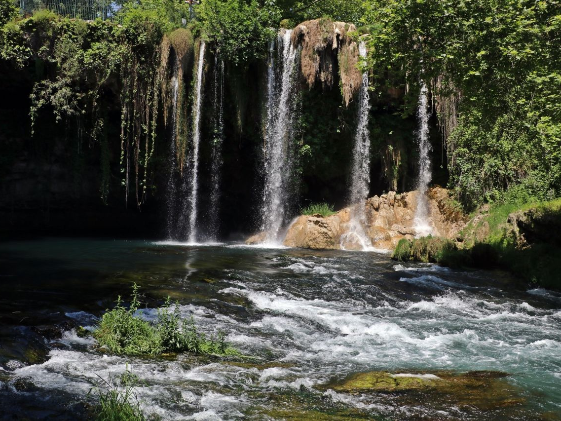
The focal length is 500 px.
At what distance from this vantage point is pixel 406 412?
4103 millimetres

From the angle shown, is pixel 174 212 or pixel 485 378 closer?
pixel 485 378

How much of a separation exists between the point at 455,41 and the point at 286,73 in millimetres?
9089

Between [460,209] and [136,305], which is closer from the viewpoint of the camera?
[136,305]

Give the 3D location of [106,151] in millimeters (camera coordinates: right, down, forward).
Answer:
(-6481, -2190, 18746)

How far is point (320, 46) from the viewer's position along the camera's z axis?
707 inches

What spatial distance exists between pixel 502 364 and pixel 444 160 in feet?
49.4

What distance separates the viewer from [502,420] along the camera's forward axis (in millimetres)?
4017

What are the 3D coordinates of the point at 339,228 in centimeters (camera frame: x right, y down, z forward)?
(196, 59, 1665)

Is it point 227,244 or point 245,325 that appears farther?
point 227,244

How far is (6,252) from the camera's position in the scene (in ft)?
43.4

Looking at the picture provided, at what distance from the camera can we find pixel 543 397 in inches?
179

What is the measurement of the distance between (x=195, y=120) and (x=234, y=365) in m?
14.1

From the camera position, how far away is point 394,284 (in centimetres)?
982

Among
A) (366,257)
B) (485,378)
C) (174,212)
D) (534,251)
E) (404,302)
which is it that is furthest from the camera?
(174,212)

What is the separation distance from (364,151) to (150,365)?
50.1ft

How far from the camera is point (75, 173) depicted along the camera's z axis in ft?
63.9

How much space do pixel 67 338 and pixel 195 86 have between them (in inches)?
533

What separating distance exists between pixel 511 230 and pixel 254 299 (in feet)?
25.7

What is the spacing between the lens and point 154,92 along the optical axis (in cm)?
1768

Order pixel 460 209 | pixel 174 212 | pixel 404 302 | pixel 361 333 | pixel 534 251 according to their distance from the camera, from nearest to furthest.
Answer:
pixel 361 333 → pixel 404 302 → pixel 534 251 → pixel 460 209 → pixel 174 212

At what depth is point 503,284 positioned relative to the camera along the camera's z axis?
10.2 metres

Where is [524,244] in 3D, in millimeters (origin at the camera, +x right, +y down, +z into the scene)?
(5829, 801, 12048)
